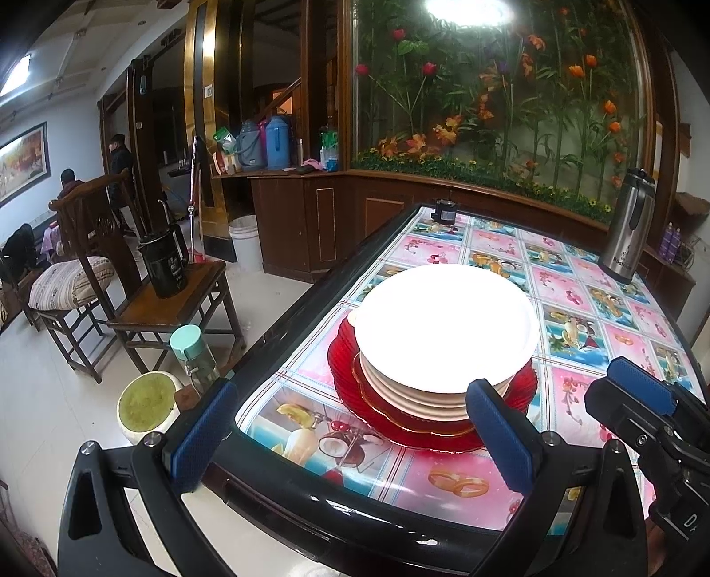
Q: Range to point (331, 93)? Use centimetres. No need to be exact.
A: 133 centimetres
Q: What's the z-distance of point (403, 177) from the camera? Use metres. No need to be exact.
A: 1.35 metres
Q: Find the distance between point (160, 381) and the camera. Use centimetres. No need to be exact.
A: 68 centimetres
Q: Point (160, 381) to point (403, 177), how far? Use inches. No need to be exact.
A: 56 inches
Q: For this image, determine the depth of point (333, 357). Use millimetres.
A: 244 millimetres
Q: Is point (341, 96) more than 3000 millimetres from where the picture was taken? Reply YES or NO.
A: NO
